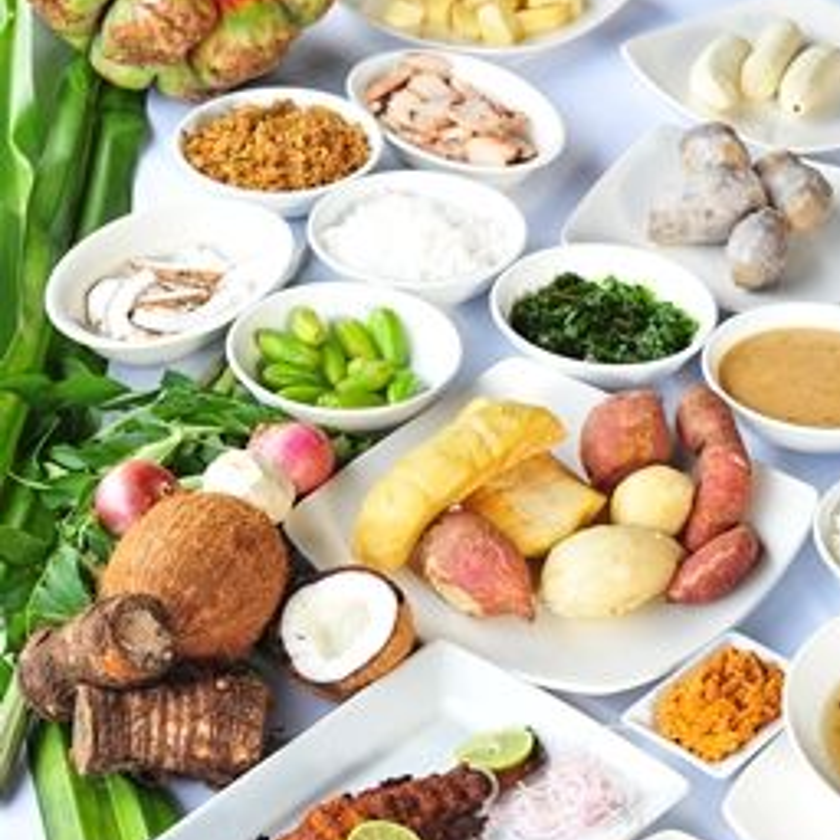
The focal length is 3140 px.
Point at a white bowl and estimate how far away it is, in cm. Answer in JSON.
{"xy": [155, 241], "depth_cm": 183.2}
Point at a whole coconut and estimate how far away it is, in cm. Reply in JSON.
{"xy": [205, 572], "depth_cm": 151.5}
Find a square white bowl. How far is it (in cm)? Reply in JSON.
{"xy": [821, 21], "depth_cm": 208.4}
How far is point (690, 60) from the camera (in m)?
2.028
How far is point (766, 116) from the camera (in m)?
1.990
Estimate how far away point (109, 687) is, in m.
1.488
